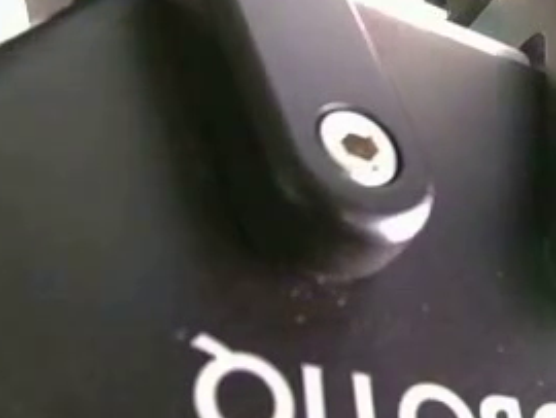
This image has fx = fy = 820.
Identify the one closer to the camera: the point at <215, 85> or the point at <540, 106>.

point at <215, 85>

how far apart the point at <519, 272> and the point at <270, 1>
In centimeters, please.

3.8

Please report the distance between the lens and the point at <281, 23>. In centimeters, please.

8.0

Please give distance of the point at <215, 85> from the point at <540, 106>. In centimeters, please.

4.7

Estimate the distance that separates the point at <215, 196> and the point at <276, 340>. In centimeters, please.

1.5

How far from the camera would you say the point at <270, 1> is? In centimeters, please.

8.2

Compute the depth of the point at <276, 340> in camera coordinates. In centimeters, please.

7.0

